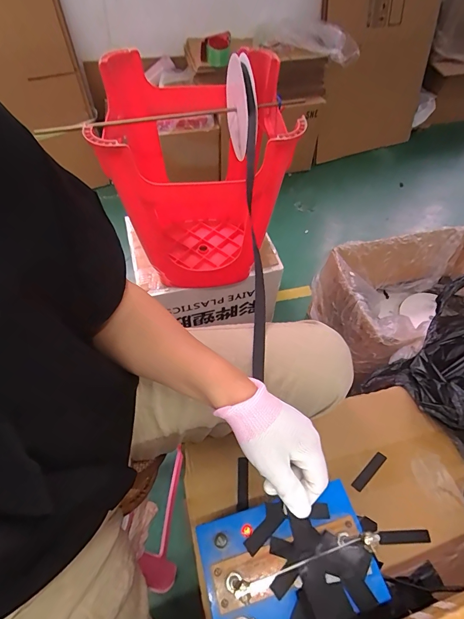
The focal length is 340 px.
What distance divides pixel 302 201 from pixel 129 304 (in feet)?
4.685

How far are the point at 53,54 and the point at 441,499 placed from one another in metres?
1.777

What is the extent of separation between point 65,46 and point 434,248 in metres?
1.532

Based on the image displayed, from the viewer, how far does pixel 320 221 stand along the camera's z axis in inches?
62.95

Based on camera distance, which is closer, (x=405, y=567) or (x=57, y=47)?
(x=405, y=567)

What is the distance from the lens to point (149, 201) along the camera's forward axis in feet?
2.036

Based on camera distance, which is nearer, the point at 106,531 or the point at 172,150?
the point at 106,531

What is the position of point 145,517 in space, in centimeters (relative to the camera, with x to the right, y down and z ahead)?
(-14.3, 34.4, 56.8)

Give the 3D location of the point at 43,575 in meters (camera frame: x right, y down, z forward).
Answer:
(-0.180, 0.254, 0.327)

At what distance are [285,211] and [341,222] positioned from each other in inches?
10.82

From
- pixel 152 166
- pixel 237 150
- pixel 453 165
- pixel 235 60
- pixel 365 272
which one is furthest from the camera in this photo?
pixel 453 165

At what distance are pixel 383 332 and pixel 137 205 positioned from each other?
640mm

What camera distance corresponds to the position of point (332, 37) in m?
1.375

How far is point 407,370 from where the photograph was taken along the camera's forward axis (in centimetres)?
63.8

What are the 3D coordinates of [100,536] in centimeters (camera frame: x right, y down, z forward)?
(-16.1, 27.8, 41.9)

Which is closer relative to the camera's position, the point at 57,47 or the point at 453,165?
the point at 57,47

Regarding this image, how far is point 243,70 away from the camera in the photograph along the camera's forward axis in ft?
2.155

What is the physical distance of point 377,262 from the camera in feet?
3.476

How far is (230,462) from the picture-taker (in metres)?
0.529

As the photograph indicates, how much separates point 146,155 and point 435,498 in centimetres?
93.4

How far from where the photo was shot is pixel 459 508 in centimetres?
49.9

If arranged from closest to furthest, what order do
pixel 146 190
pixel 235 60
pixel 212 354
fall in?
1. pixel 212 354
2. pixel 146 190
3. pixel 235 60

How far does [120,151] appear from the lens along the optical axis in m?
0.545
